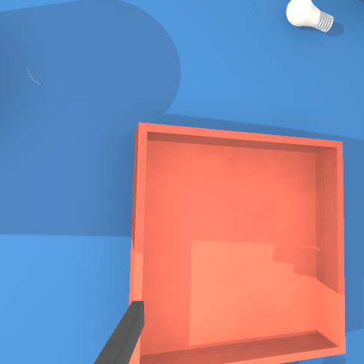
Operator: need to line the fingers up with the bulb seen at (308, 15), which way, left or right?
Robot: Right.
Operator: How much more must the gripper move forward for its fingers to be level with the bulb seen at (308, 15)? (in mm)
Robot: 156 millimetres.
